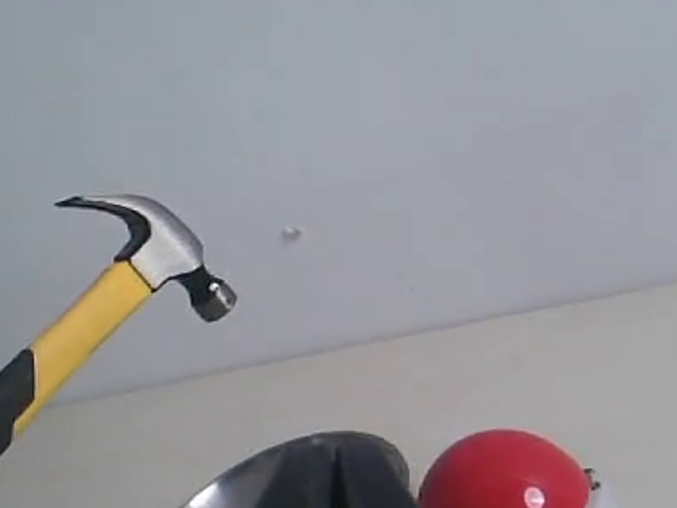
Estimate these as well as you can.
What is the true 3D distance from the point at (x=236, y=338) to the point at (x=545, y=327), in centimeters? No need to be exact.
Around 32 cm
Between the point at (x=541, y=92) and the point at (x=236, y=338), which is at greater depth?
The point at (x=236, y=338)
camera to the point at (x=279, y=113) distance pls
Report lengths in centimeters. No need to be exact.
Around 75 cm
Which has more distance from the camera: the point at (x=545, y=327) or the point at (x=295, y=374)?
The point at (x=295, y=374)
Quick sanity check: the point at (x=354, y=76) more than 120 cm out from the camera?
No
